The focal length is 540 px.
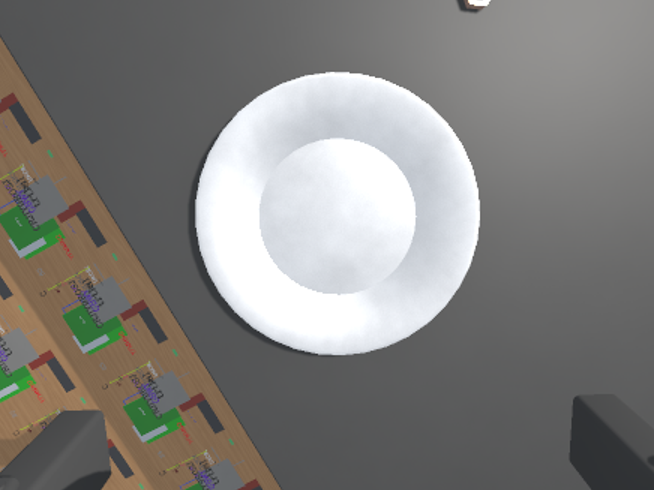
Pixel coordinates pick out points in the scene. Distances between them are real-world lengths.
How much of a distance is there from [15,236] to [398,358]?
126.4 centimetres

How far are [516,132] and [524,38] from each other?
0.07m

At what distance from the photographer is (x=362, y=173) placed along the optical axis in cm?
40.8

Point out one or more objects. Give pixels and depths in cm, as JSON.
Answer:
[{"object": "plate", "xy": [338, 213], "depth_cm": 41.4}]

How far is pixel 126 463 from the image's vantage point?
4.837ft

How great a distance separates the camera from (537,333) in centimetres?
43.1

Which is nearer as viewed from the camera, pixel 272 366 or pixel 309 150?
pixel 309 150

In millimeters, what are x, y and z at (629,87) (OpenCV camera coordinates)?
(221, -115, 398)

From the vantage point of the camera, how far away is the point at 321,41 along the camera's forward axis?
1.302 ft

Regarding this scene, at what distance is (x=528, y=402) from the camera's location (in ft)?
1.45

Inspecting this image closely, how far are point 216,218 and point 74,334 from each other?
3.903ft

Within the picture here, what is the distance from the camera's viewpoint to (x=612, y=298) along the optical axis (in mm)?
425

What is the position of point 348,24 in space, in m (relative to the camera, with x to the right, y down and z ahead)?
(0.016, -0.159, 0.394)

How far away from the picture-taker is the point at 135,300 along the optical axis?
4.569ft

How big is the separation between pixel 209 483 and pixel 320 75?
1.38m

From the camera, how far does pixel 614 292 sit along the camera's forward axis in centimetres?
42.4
